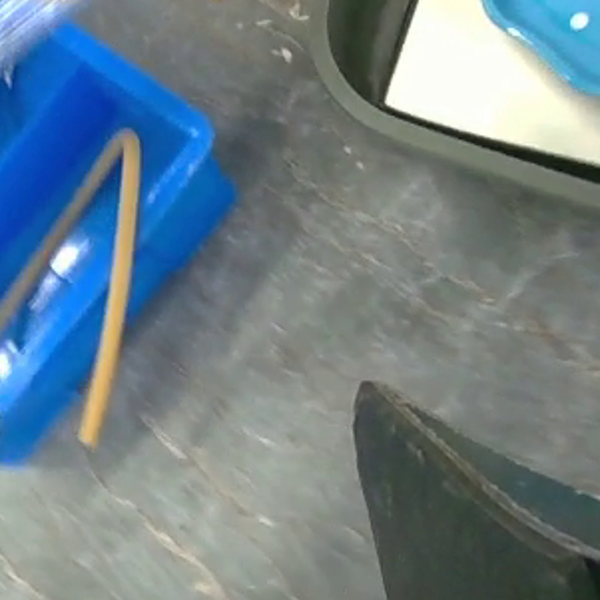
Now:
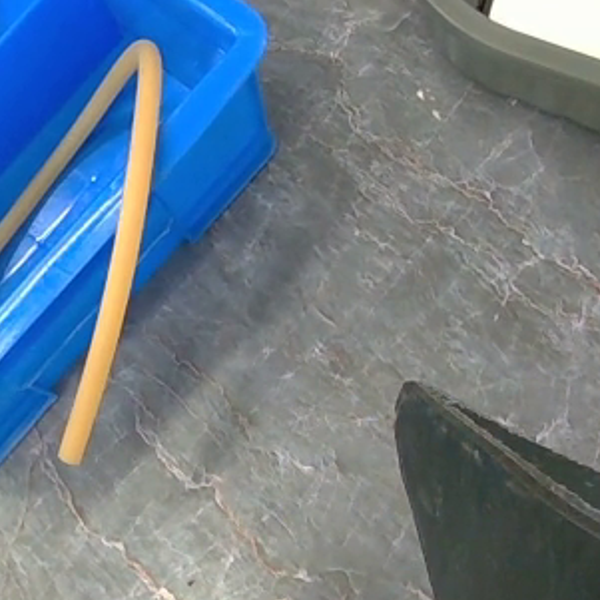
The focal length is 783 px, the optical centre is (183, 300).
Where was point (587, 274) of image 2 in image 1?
[474, 287]
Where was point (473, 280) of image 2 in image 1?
[389, 294]
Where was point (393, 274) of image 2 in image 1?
[329, 291]
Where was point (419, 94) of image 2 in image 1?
[346, 149]
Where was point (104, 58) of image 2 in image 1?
[100, 137]
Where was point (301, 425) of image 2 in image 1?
[262, 409]
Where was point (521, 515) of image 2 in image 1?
on the gripper
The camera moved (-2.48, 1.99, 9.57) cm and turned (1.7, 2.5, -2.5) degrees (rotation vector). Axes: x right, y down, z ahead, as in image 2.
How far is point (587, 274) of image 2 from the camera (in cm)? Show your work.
In image 1: (474, 287)
Lens distortion: small
Without the rotation = (474, 287) rotated by (-1.7, -2.5, 2.5) degrees = (436, 322)
Disparity in x = 436 - 587 = -151 px
Pixels from centre = 436 - 183 = 253 px
Depth = (focal length * move right - pixels from centre * move ahead) / disparity = (783 * (-2.48) - 253 * 9.57) / (-151) = (-1941.84 - 2421.21) / (-151) = -4363.05 / (-151) = 28.9 cm
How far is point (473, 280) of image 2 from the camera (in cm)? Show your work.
In image 1: (389, 294)
Lens distortion: small
Without the rotation = (389, 294) rotated by (-1.7, -2.5, 2.5) degrees = (353, 325)
Disparity in x = 353 - 473 = -120 px
Pixels from centre = 353 - 183 = 170 px
Depth = (focal length * move right - pixels from centre * move ahead) / disparity = (783 * (-2.48) - 170 * 9.57) / (-120) = (-1941.84 - 1626.9) / (-120) = -3568.74 / (-120) = 29.7 cm
